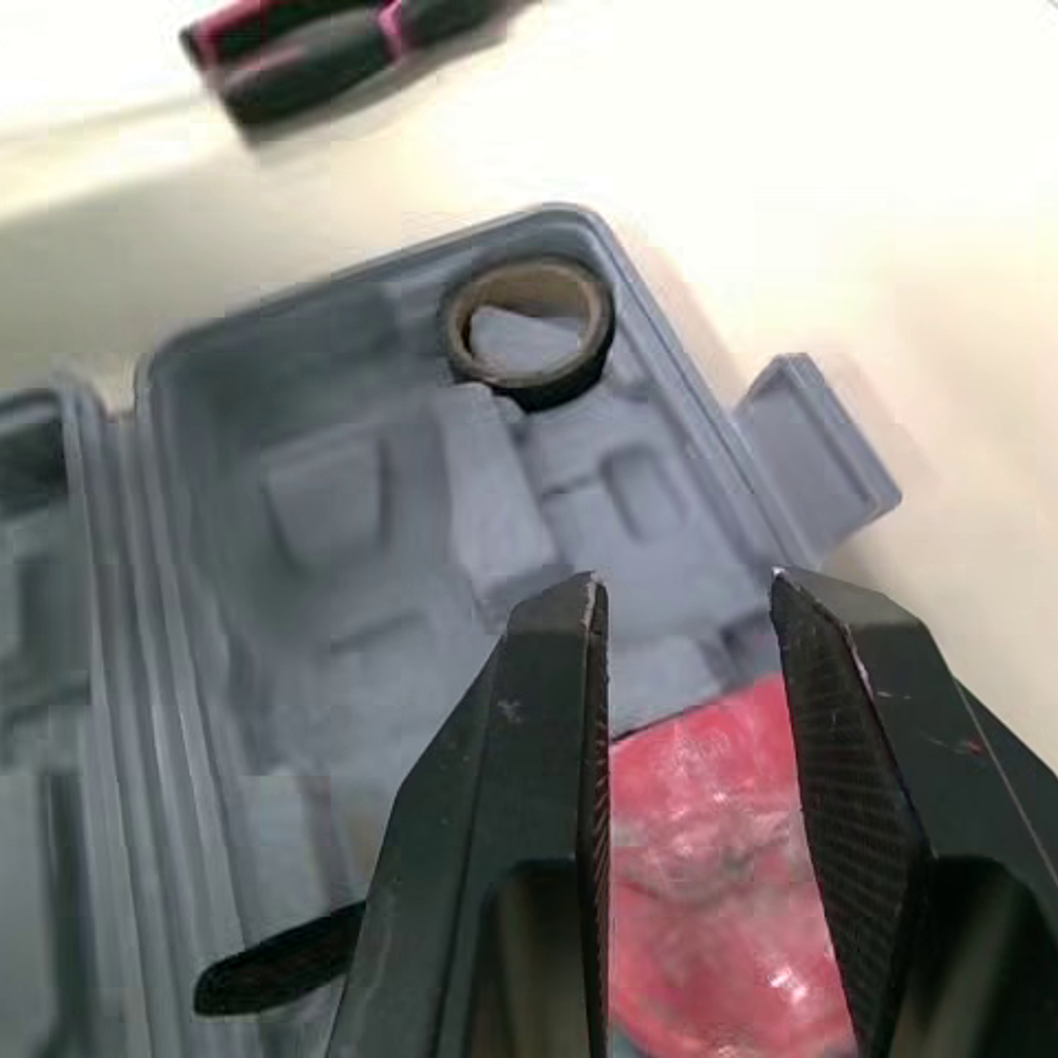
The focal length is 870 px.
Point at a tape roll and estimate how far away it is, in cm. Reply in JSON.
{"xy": [560, 287], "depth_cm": 21.6}
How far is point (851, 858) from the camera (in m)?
0.071
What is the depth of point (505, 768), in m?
0.064
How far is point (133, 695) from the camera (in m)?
0.165
